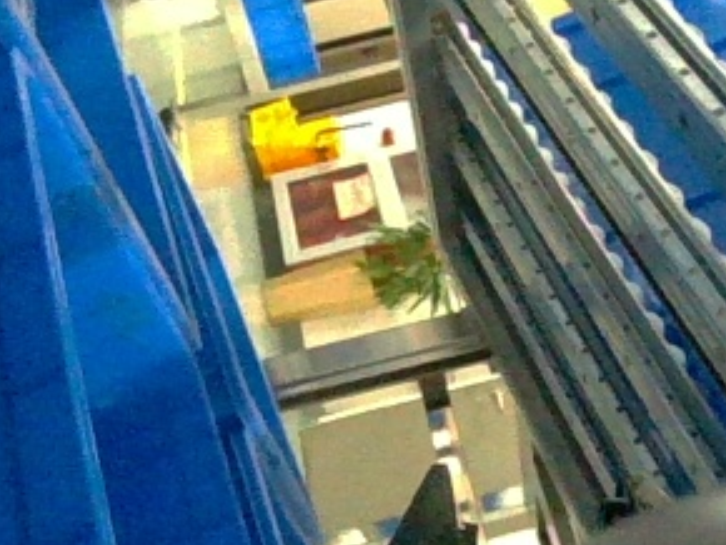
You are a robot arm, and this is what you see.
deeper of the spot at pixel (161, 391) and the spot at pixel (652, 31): the spot at pixel (161, 391)
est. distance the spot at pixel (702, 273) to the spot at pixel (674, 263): 27 mm
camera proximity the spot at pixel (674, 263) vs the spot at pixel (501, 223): the spot at pixel (674, 263)
